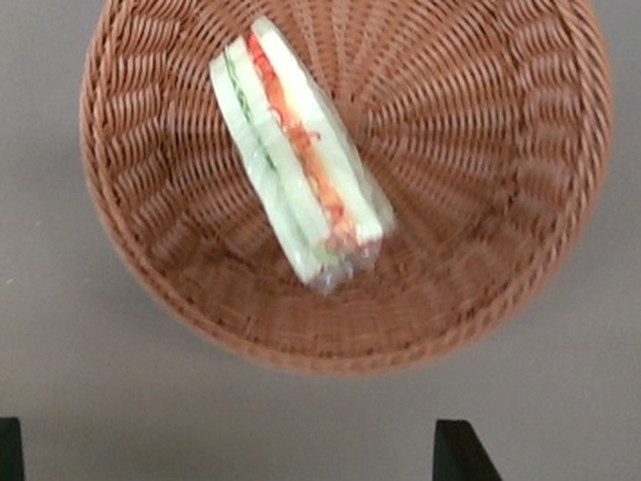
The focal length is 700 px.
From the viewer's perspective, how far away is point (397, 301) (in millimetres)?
450

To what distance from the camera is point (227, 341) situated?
42.8 centimetres

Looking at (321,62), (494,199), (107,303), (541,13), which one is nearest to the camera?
(541,13)

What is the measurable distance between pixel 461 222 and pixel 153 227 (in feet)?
0.628

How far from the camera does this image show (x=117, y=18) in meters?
0.360

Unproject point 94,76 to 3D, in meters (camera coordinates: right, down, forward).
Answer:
(-0.124, -0.090, 0.374)

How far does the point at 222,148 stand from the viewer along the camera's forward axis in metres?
0.430

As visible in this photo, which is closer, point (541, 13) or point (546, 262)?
point (541, 13)

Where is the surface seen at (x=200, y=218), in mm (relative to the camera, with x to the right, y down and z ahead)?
(-77, -14, 446)

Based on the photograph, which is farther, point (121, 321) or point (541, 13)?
point (121, 321)

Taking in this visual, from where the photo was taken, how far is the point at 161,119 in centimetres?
42.4

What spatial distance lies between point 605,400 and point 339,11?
0.326 m

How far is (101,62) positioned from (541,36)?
0.242 meters

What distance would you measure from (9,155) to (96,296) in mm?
110

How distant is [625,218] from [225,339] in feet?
0.879

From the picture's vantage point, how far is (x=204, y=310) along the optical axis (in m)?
0.425

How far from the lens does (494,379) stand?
19.58 inches

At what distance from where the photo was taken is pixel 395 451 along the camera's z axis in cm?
51.6

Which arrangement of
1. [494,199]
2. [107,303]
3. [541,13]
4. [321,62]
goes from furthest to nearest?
[107,303] > [494,199] > [321,62] > [541,13]

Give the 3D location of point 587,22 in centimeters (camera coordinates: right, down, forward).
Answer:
(13.8, -11.3, 36.3)

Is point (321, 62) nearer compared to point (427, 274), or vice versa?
point (321, 62)

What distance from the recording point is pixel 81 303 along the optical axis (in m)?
0.475

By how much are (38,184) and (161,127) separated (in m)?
0.095
